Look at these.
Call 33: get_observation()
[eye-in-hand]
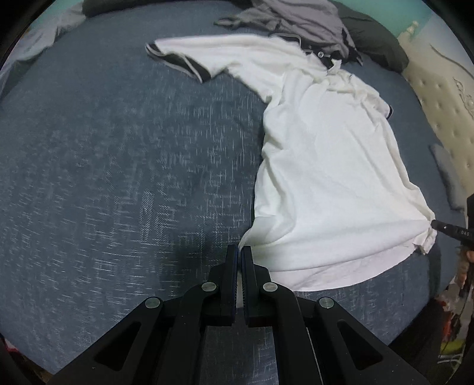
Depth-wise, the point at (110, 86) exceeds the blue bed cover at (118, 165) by 0.025m.
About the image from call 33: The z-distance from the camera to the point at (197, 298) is 0.068m.
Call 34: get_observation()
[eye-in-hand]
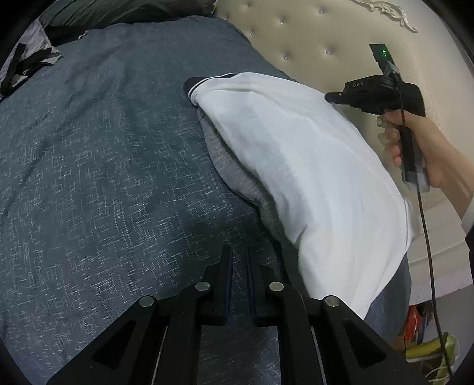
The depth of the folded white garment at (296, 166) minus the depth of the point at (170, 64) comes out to -0.128m.
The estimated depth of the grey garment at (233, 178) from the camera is 0.180m.
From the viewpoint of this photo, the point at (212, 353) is 0.119m away.
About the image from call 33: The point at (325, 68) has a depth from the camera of 0.263m.
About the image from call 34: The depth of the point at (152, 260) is 0.139m.
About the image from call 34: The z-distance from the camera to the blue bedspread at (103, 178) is 0.150m.
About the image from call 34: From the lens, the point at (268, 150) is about 0.149m away.
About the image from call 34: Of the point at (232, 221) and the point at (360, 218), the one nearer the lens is the point at (360, 218).
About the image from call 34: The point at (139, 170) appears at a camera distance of 0.168m.
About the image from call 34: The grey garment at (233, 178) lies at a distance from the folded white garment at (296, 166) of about 0.065m.
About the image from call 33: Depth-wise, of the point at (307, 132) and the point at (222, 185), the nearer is the point at (222, 185).
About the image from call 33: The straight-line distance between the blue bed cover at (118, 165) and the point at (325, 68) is 0.394m.
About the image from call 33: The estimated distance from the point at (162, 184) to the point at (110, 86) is 0.187m.
